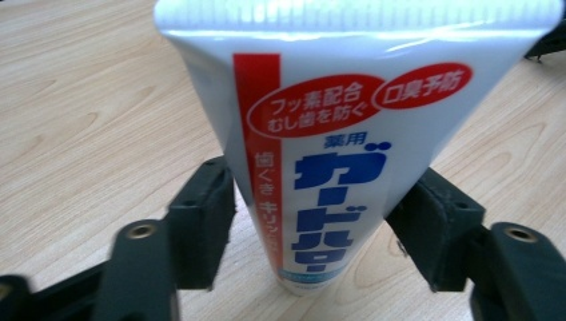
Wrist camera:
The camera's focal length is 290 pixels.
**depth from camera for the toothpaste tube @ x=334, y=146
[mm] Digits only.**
52

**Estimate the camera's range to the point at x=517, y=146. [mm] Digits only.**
217

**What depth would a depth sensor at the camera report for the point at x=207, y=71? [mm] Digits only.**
43

